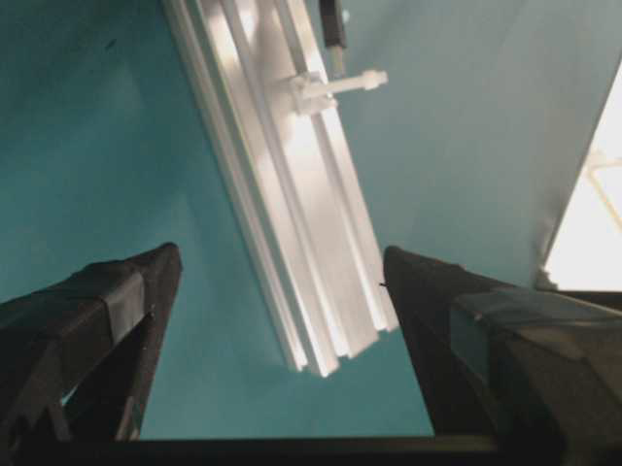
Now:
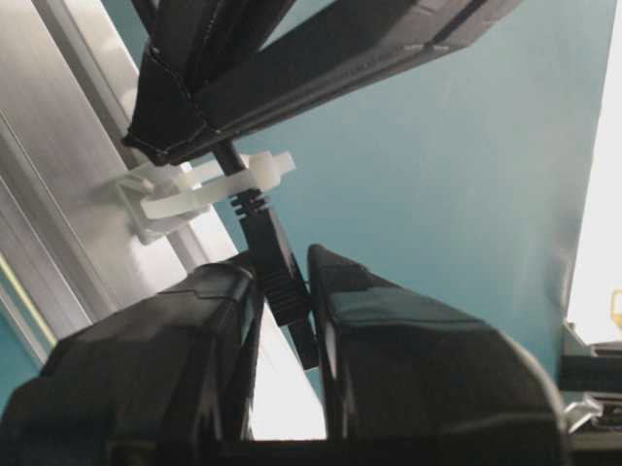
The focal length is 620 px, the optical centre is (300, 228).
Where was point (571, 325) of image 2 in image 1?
[546, 273]
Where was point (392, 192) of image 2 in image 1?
[435, 142]
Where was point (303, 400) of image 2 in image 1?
[365, 240]
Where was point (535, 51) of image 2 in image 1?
[553, 72]
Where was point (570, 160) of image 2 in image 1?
[566, 157]
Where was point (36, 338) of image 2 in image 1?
[234, 159]
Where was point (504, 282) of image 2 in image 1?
[501, 227]
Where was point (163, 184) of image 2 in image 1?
[320, 86]
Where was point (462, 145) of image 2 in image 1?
[488, 124]
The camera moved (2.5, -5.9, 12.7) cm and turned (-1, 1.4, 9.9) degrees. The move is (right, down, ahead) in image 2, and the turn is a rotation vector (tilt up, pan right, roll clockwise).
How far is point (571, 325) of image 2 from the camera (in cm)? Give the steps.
Match in image 1: (546, 273)
Lens distortion: small
Corrected for the turn = (546, 273) rotated by (1, -1.4, -9.9) degrees = (532, 221)
Parallax in y = 221 - 325 = -104 px
Pixels from centre = 221 - 228 = -7 px
Depth = (focal length * move down - pixels from centre * move ahead) / parallax = (620 * (-5.9) - (-7) * 12.7) / (-104) = (-3658 - (-88.9)) / (-104) = -3569.1 / (-104) = 34.3 cm
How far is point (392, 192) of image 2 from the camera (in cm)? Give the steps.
Match in image 1: (435, 142)
Lens distortion: small
Corrected for the turn = (435, 142) rotated by (1, -1.4, -9.9) degrees = (402, 111)
Parallax in y = 111 - 192 = -81 px
Pixels from centre = 111 - 228 = -117 px
Depth = (focal length * move down - pixels from centre * move ahead) / parallax = (620 * (-5.9) - (-117) * 12.7) / (-81) = (-3658 - (-1485.9)) / (-81) = -2172.1 / (-81) = 26.8 cm
